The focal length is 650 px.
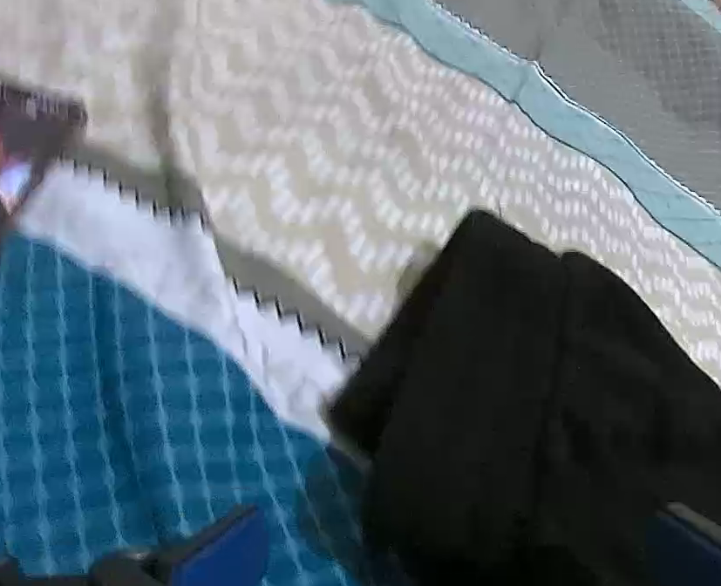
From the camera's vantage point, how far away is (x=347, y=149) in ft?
1.096

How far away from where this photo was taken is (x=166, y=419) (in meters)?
0.199

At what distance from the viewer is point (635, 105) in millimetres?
557

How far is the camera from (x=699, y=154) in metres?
0.571

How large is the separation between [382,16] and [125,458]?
38.0cm

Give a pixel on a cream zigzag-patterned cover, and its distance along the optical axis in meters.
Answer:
[363,138], 0.347 meters

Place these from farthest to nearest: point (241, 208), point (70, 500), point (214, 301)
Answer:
1. point (241, 208)
2. point (214, 301)
3. point (70, 500)

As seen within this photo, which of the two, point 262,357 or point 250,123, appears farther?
point 250,123

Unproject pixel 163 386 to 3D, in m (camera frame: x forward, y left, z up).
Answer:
(0.206, 0.066, -0.029)

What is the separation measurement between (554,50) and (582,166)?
0.548ft

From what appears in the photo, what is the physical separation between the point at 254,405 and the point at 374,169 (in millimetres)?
159

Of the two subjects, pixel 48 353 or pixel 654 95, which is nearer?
pixel 48 353

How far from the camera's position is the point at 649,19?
58.5 centimetres

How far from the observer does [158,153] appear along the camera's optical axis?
0.278 m

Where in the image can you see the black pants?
(538, 392)

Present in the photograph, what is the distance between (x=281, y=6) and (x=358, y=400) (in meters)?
0.303

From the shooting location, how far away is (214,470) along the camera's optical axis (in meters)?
0.197

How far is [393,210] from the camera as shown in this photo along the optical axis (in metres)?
0.318

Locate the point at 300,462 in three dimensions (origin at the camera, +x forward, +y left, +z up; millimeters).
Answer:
(214, 21, -56)

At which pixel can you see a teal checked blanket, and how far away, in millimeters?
(42, 392), 195 millimeters
